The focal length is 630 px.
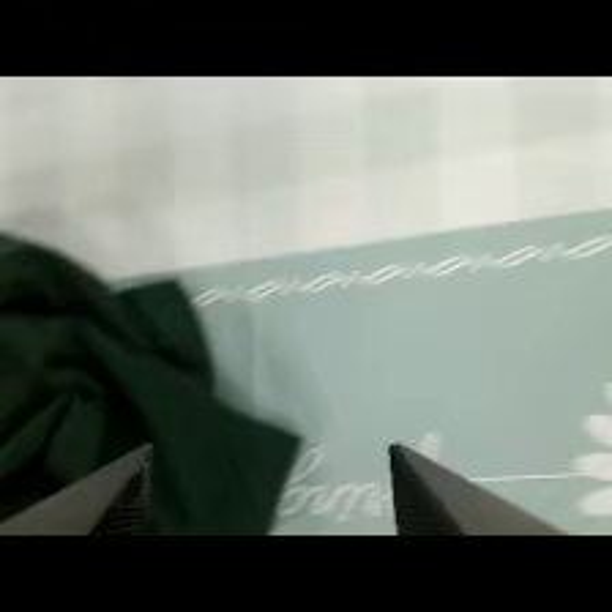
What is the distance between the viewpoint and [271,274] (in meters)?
0.379

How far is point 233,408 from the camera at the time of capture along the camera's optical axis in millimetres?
378

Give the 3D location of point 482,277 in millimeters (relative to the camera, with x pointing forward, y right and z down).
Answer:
(345, 119, -35)

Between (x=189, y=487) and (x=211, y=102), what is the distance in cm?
23.6

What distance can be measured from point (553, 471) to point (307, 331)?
0.495 ft

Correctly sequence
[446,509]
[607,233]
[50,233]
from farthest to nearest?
[50,233] → [607,233] → [446,509]

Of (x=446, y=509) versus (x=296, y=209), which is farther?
(x=296, y=209)

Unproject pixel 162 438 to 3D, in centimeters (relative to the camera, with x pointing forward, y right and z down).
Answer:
(36.5, -6.0, 5.7)

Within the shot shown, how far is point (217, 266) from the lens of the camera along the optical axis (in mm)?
388

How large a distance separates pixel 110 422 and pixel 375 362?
6.58 inches

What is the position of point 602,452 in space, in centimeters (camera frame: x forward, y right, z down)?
(31.9, 17.1, 5.7)

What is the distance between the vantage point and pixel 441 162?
1.158 feet

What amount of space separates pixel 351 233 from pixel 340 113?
0.072 meters

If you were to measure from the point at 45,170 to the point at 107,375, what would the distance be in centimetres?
15.0

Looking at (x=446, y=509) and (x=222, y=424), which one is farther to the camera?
(x=222, y=424)

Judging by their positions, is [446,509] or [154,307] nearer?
[446,509]

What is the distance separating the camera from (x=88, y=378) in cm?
39.5

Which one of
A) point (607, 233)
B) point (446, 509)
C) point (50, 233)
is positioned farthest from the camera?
point (50, 233)

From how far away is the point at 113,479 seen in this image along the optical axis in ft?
0.533

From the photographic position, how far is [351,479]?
1.168 ft

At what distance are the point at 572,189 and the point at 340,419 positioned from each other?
0.176m

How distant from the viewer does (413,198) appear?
1.170ft

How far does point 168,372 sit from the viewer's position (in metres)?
0.376
